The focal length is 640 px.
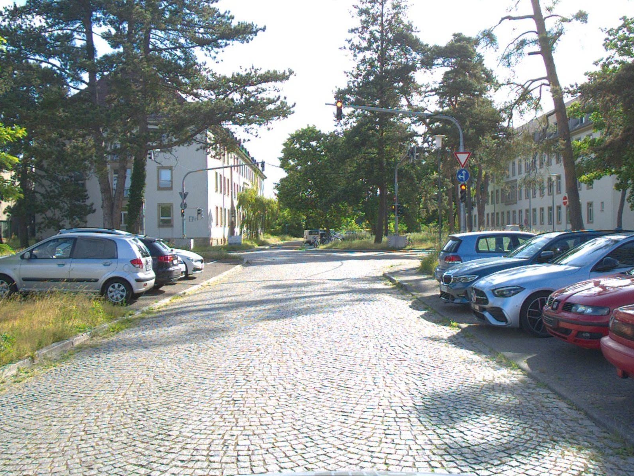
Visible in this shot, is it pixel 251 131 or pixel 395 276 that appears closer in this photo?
pixel 395 276

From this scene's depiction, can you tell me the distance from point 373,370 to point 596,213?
218 feet

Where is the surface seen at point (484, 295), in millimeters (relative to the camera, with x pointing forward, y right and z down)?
(9926, 2617, 850)

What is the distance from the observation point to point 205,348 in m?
8.49

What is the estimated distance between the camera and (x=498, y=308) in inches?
385

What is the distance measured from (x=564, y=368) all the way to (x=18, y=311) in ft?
30.3

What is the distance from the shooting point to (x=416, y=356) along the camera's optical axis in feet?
26.0

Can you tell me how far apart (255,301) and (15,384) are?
7710 mm

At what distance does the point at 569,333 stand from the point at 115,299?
31.8 ft

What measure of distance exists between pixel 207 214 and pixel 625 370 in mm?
58893

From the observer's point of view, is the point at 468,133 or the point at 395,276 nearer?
the point at 395,276

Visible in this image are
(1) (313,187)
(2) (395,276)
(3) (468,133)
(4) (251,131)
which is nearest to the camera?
(2) (395,276)

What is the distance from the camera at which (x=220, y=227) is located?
70.1 meters

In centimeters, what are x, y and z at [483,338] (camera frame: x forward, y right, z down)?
(942, 246, 142)

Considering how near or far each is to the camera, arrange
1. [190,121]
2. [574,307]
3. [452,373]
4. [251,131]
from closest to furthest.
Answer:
[452,373]
[574,307]
[190,121]
[251,131]

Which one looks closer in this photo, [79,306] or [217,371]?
[217,371]

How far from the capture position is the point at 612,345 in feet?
19.5

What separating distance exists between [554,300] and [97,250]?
9.82m

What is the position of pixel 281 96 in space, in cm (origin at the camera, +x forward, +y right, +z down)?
(3260, -179, -684)

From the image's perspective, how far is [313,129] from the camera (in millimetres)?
72566

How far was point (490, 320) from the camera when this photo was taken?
980 centimetres

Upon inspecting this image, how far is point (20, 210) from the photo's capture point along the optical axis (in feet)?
175

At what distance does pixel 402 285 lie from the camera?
1815cm
